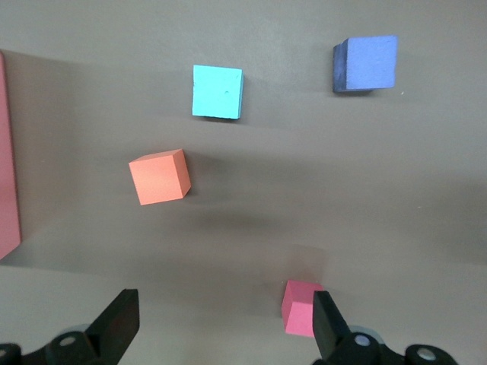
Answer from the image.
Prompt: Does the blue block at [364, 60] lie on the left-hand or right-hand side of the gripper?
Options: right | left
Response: right

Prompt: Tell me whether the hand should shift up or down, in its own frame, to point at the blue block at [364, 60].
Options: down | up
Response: up

